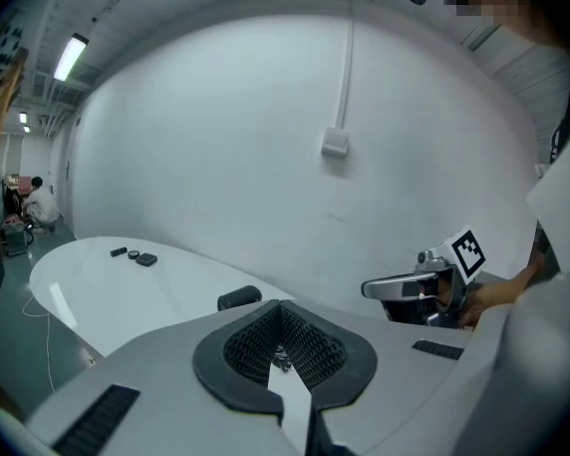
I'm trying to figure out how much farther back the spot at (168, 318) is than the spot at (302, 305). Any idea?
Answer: About 18.4 cm.
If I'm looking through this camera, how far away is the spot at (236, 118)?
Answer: About 54.3 cm.
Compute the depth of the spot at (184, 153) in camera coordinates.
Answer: About 59.3 cm.
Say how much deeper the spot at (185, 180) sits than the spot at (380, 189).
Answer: About 9.0 cm.
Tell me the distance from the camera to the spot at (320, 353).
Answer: About 6.3 cm.
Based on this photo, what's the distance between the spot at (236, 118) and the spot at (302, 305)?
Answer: About 72.4 cm.
